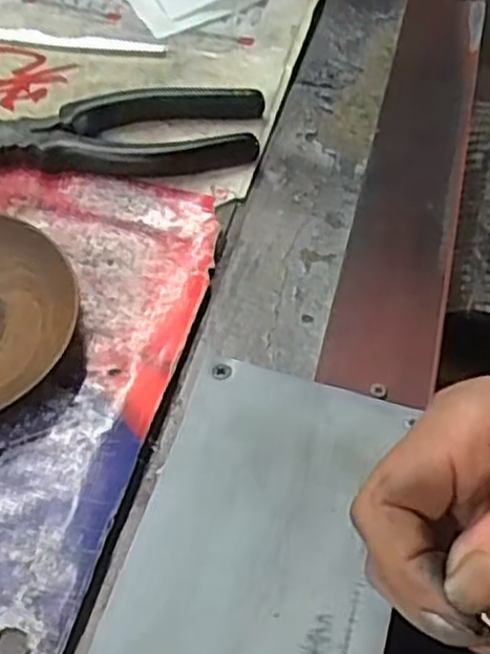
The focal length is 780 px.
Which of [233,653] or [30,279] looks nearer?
[233,653]

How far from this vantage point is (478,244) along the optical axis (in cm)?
109.5

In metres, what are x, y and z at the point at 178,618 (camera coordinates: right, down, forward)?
(-0.022, 0.099, 0.256)

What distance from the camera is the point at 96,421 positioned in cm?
31.0

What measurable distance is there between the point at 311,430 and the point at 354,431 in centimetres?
1.7

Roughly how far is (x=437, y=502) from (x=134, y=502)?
0.121 m

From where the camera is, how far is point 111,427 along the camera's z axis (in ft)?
1.012

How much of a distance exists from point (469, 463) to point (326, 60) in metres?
0.311

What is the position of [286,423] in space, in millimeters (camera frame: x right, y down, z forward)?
(17, 38, 305)

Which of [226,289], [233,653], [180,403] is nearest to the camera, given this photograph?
[233,653]

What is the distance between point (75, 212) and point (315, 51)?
0.601 feet

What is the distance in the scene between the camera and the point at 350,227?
1.253 ft

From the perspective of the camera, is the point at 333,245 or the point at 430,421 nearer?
the point at 430,421

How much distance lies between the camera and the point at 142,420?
30.8cm

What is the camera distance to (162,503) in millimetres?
282

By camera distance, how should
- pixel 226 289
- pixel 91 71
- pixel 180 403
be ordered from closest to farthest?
pixel 180 403 < pixel 226 289 < pixel 91 71

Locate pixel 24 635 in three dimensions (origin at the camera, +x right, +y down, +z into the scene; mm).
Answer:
(-75, 104, 256)

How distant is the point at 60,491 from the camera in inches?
11.44

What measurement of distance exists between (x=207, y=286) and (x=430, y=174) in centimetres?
13.5

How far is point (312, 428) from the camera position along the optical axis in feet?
0.997

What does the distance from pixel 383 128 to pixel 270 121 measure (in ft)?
0.198

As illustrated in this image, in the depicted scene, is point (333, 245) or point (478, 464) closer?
point (478, 464)

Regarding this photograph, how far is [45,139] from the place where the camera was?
38.7cm
